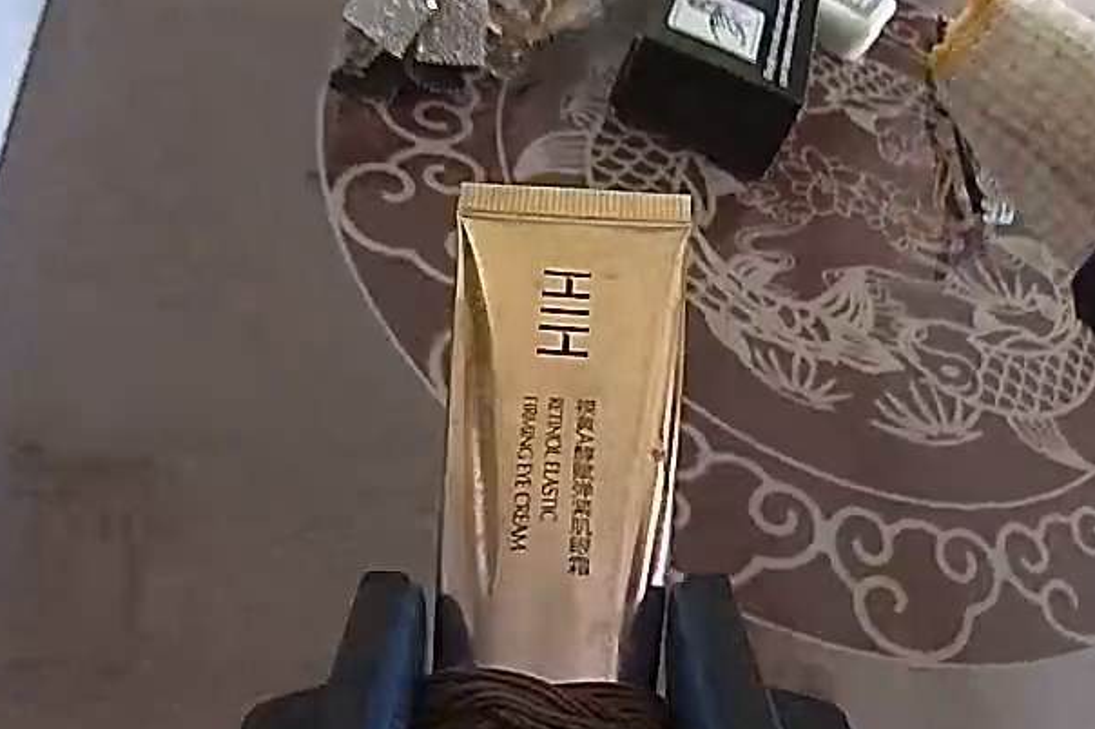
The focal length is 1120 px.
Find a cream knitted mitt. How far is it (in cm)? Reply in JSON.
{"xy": [1079, 133], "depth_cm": 18.6}
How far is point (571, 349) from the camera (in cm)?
13.3
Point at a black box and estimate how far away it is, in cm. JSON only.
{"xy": [717, 75], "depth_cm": 34.5}
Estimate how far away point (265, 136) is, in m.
0.315
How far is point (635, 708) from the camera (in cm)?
10.7
